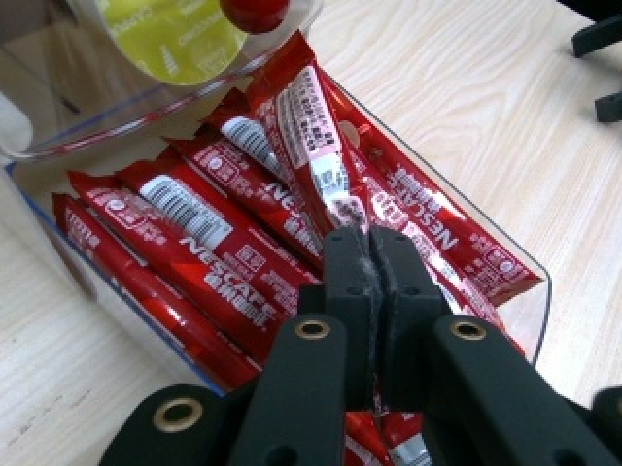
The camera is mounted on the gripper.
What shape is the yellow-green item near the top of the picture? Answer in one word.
Round

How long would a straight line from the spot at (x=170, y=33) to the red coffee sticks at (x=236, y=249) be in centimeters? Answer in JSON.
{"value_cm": 7.0}

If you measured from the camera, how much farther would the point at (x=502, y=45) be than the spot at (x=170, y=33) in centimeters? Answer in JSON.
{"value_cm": 26.9}

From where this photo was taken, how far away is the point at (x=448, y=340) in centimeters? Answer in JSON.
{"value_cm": 6.8}

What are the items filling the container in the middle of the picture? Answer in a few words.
Red Nescafe stick packets

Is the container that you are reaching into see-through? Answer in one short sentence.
Yes, it is made of clear material.

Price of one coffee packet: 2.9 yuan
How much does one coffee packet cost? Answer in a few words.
2.9 yuan

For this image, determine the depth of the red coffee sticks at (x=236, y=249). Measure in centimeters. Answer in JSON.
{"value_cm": 14.9}

